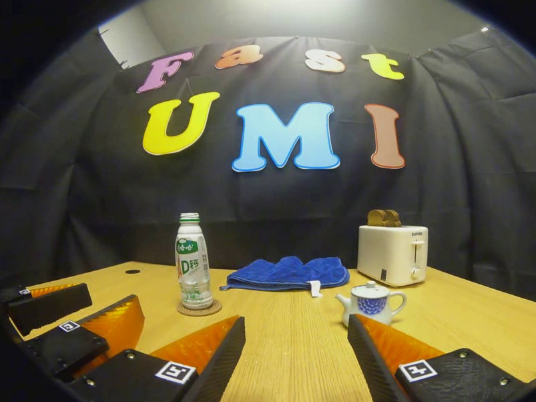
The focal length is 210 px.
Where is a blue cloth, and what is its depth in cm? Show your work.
Location: (285, 275)
Endpoints: (227, 277), (346, 269)
Apparent size = sqrt((346 - 227)^2 + (277 - 269)^2) = 119 px
True size: about 31.4 cm
Depth = focal length * true size / apparent size = 210 * 31.4 / 119 = 55.4 cm
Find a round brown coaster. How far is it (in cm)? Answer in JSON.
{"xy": [213, 307], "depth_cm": 36.3}
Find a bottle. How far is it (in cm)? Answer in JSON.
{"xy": [190, 245], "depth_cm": 33.8}
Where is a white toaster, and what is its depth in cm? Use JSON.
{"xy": [392, 247], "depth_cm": 47.0}
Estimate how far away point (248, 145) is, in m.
0.667
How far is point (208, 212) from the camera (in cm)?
67.6
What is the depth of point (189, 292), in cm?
33.8
